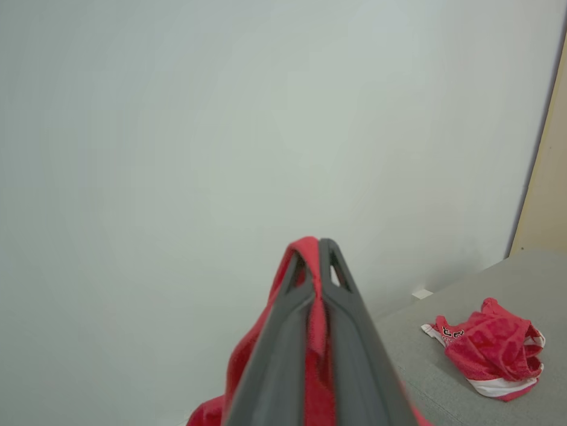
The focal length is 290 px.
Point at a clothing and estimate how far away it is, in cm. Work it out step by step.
Pixel: (495, 343)
Opposite edges: (461, 371), (520, 318)
Size in pixels = √((520 - 461)² + (371 - 318)²) = 79 px
Real size ≈ 13.6 cm
Depth = focal length × real size / size in pixels = 290 × 13.6 / 79 = 49.9 cm
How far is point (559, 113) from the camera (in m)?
1.25
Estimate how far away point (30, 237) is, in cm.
41.1
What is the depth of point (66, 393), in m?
0.49
